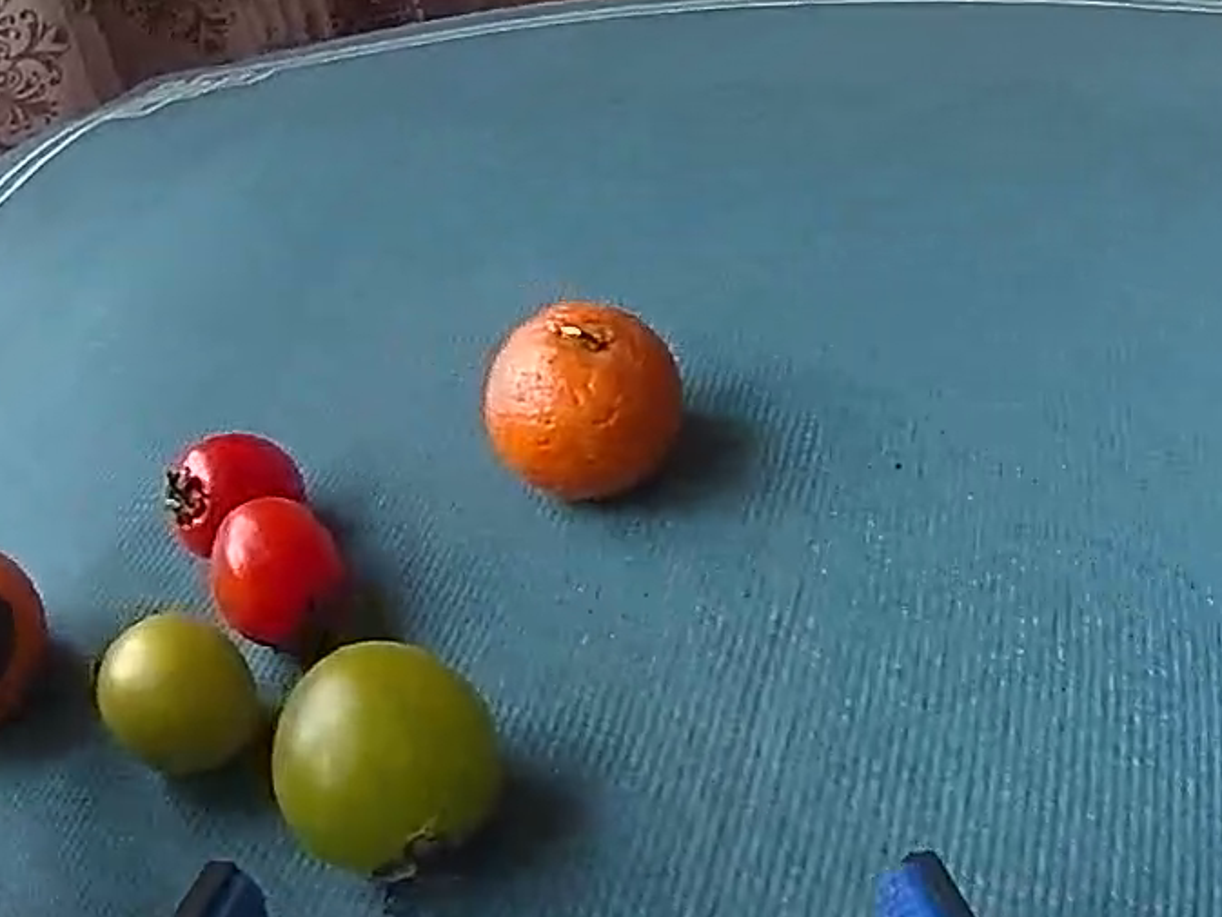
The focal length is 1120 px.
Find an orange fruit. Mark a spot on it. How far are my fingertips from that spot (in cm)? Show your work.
Where the fingertips would meet: pixel (578, 896), depth ≈ 12.9 cm
Orange fruit: pixel (585, 384), depth ≈ 20.4 cm
Forward = object depth − fingertip depth = 20.4 − 12.9 = 7.5 cm
Right of the fingertips ≈ 0.2 cm
Down from the fingertips ≈ -7.4 cm
Straight-line distance = √(forward² + right² + down²) = √(7.5² + 0.2² + (-7.4)²) = 10.5 cm
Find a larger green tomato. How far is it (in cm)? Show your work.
Position in the image: (384, 761)
Opposite edges: (284, 814), (478, 698)
Apparent size = √((478 − 284)² + (814 − 698)²) = 226 px
Physical size ≈ 3.4 cm
Depth = focal length × physical size ÷ apparent size = 1120 × 3.4 ÷ 226 = 16.8 cm
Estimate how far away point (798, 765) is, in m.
0.171
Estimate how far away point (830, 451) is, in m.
0.218
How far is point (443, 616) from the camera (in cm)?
20.9
